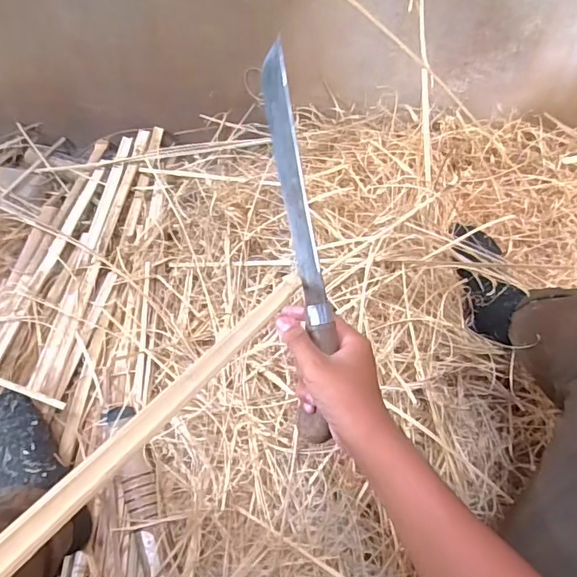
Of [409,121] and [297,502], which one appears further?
[409,121]

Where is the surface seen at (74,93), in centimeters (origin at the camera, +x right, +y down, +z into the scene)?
(-45.1, -41.1, 101.8)

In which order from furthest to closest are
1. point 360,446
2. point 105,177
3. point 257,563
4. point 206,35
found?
point 105,177 > point 206,35 > point 257,563 > point 360,446

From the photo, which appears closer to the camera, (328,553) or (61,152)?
(328,553)

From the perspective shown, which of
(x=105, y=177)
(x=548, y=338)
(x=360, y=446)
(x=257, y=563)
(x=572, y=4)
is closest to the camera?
(x=360, y=446)

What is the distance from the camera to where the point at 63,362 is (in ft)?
2.59

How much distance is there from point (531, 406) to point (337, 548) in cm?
36.0

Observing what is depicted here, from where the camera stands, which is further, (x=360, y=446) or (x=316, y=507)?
(x=316, y=507)

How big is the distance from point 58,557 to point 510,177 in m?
0.91

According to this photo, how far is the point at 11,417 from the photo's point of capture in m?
0.69

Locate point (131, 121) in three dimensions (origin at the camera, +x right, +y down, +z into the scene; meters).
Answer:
(-0.345, -0.366, 1.059)

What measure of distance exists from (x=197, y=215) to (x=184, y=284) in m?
0.13

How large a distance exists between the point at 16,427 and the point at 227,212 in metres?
0.45

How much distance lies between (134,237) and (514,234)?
70.7 centimetres

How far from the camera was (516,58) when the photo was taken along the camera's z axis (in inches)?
32.91

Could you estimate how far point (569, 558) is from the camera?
36.5 cm

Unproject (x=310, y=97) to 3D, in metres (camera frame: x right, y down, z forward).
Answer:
(0.043, -0.378, 0.954)

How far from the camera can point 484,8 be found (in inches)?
30.10

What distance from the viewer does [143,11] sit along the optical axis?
34.12 inches

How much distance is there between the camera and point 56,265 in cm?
86.9

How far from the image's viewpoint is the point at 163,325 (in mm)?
837

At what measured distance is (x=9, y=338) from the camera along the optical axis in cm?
77.7

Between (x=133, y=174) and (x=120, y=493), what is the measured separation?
23.54 inches
